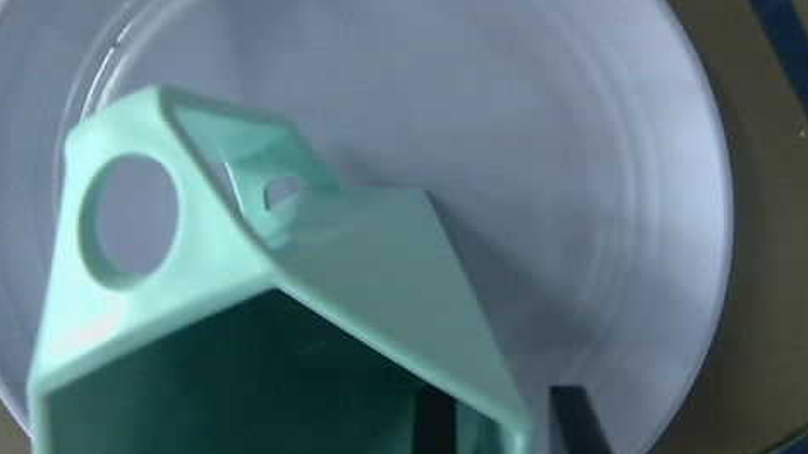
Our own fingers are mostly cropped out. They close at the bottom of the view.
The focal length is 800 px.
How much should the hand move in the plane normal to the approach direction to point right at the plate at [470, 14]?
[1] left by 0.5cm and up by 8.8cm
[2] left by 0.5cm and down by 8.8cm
1
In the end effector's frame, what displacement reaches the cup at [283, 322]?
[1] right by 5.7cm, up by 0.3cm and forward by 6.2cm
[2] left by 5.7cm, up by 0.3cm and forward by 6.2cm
2
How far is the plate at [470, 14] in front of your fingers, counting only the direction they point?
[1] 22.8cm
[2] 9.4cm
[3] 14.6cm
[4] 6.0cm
4
